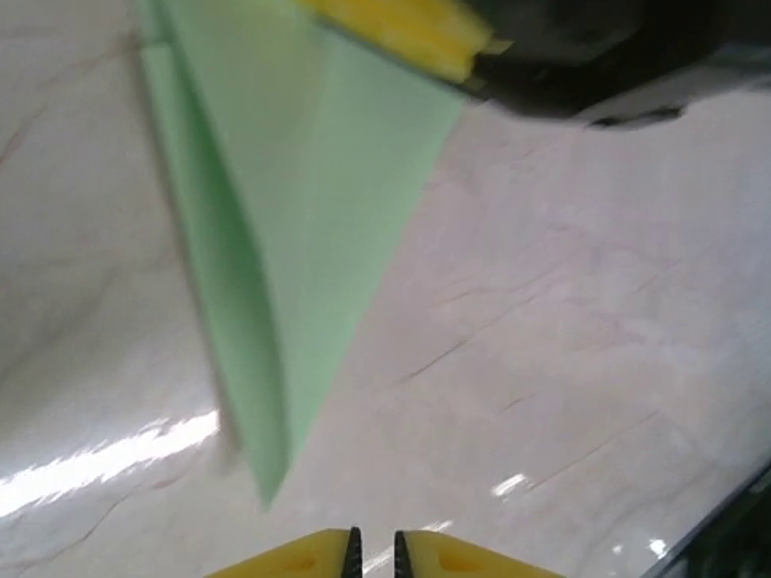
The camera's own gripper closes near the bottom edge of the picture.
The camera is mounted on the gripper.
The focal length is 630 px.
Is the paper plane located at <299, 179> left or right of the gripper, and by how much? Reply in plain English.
The side-to-side move that centers the gripper on the paper plane located at <299, 179> is 0.7in left.
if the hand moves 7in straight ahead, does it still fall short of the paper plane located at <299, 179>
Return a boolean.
false
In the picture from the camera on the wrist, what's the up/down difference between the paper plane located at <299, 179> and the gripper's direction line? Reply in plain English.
In gripper coordinates, the vertical delta from the gripper's pointing axis to the paper plane located at <299, 179> is 1.6in up.
